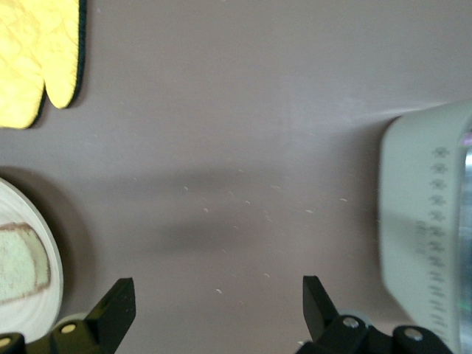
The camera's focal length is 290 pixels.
What advance is still needed to bring the fingertips level with the plate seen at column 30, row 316 (cm)?
=> 24.2 centimeters
What's the planar correction from the current tool axis to the plate (cm)?
=> Left 29.5 centimeters; down 17.5 centimeters
quick check: the bread left or right of the tool tip
=> Left
How far is the bread from me, looking through this camera (cm)?
=> 39.0 centimeters
